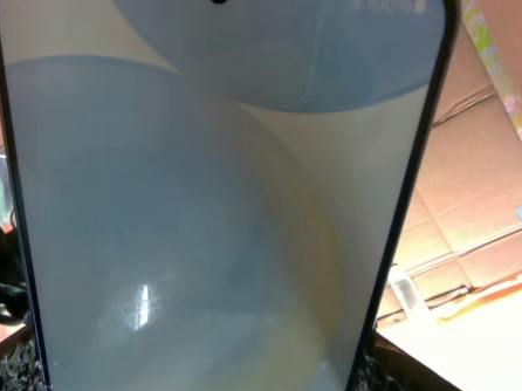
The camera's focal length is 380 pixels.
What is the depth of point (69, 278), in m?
0.078
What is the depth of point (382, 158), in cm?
6.9
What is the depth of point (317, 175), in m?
0.071
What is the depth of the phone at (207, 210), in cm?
7.2
